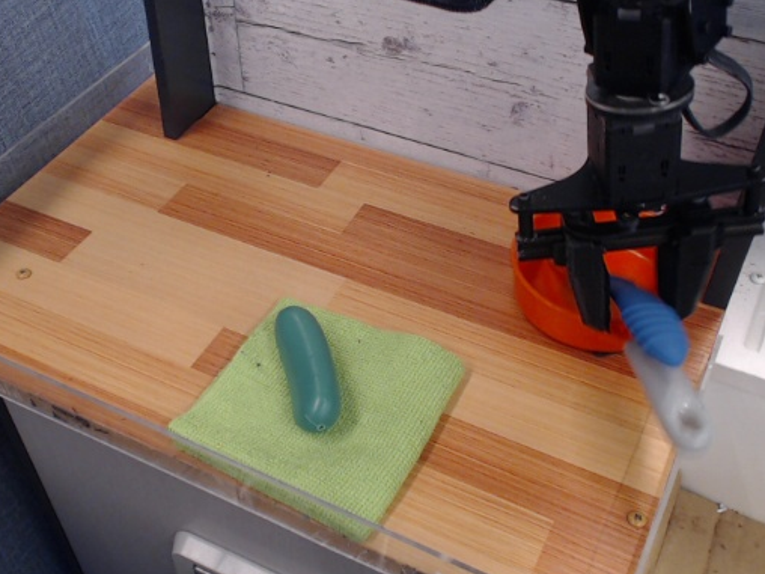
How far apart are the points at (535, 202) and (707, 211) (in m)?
0.071
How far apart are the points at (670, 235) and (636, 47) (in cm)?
9.1
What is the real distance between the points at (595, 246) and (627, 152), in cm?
4.3
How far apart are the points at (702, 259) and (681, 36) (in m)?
0.098
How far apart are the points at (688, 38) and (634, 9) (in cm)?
2.2
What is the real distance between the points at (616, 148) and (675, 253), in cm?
7.2
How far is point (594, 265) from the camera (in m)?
0.389
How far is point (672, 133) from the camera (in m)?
0.355
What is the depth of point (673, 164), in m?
0.363
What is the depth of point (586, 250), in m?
0.385
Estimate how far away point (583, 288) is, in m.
0.396
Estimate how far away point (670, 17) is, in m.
0.324
